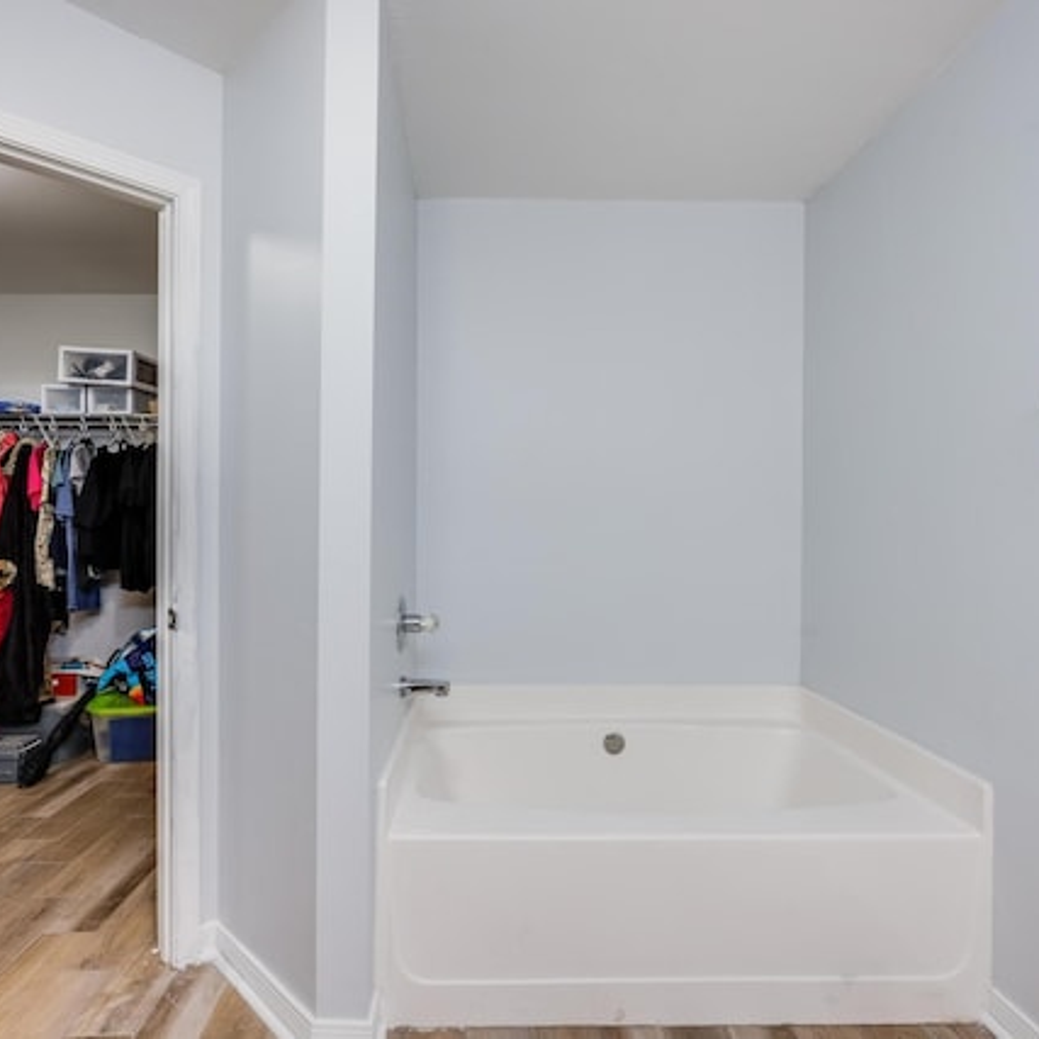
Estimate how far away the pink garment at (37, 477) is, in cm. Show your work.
Edges: (38, 443), (36, 512)
Physical size ≈ 32.4 cm
Apparent size = √((38 - 36)² + (512 - 443)²) = 69 px
Focal length ≈ 660 px
Distance = focal length × physical size / apparent size = 660 × 32.4 / 69 = 309.9 cm
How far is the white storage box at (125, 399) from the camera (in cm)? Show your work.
Edges: (85, 400), (158, 401)
Physical size ≈ 35.0 cm
Apparent size = √((158 - 85)² + (401 - 400)²) = 73 px
Distance = focal length × physical size / apparent size = 660 × 35.0 / 73 = 316.4 cm
